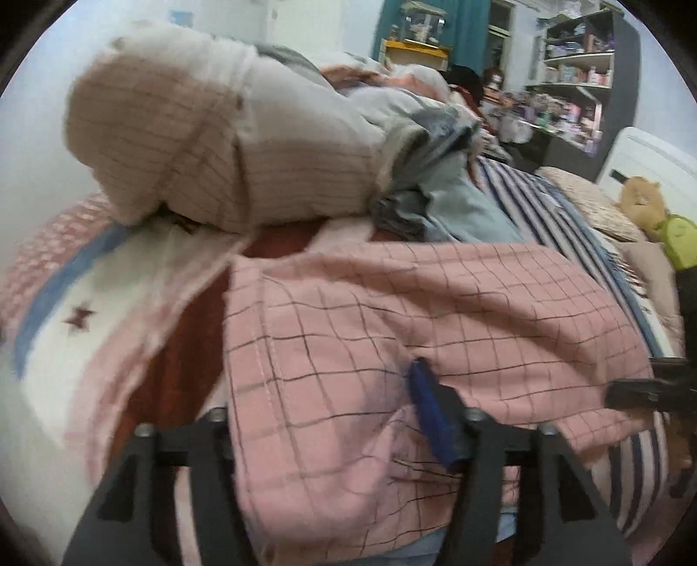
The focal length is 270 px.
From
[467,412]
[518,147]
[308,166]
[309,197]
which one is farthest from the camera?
[518,147]

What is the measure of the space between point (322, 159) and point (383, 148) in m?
0.08

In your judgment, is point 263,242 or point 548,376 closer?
point 548,376

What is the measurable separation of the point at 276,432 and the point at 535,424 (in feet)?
0.41

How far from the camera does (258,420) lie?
73mm

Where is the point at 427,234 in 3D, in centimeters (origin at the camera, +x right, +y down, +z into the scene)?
(10.1, -7.3, 31.8)

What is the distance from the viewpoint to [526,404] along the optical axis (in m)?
0.11

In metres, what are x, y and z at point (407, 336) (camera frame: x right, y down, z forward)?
(0.030, 0.021, 0.127)

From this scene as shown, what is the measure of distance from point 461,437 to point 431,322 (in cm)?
6.9

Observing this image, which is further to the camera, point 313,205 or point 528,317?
point 313,205

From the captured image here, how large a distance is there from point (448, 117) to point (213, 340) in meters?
0.37

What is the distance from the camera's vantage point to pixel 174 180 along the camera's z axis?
0.22m

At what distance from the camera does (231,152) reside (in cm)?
23.2

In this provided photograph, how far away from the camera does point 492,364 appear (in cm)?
11.8

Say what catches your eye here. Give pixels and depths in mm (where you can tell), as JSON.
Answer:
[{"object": "white headboard", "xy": [654, 153]}, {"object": "striped bedspread", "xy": [562, 209], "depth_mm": 703}, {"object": "pink checked pants", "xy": [436, 314], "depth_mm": 135}, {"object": "pale blue garment", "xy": [453, 205], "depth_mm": 335}]

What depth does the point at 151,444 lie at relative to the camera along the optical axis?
0.05 m

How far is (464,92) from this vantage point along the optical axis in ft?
4.53

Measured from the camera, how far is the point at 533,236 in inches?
18.57
